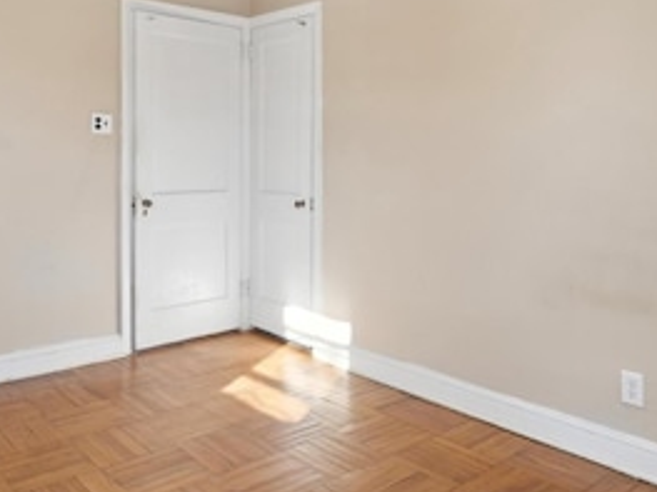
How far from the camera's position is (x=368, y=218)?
11.5 ft

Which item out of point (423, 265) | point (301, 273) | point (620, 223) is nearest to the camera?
point (620, 223)

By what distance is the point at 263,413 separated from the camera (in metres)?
3.07

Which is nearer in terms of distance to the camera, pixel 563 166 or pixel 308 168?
pixel 563 166

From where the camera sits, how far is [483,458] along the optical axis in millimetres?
2750

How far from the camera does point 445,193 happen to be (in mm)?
3135

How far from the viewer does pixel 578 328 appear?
2.74 metres

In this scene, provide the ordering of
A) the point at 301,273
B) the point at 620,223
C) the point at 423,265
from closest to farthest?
the point at 620,223 → the point at 423,265 → the point at 301,273

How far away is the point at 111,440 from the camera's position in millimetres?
2780

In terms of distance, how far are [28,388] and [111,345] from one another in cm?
54

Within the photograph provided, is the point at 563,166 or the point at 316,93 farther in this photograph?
the point at 316,93

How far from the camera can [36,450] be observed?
105 inches

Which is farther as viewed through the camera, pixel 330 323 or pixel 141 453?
pixel 330 323

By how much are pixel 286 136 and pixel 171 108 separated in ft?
2.39

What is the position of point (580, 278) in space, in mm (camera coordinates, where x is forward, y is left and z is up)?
(2707, -1011, -109)

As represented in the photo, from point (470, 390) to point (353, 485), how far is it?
0.87m

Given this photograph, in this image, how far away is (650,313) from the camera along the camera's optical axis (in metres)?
2.53

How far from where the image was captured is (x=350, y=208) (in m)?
3.59

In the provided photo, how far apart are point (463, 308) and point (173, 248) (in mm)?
1810

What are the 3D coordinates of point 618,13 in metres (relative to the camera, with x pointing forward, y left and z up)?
(2.46, -1.12, 0.91)

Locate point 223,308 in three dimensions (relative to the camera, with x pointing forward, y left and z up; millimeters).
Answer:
(4246, 702, -380)

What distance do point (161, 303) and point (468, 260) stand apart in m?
1.90

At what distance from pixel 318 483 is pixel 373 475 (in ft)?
0.72
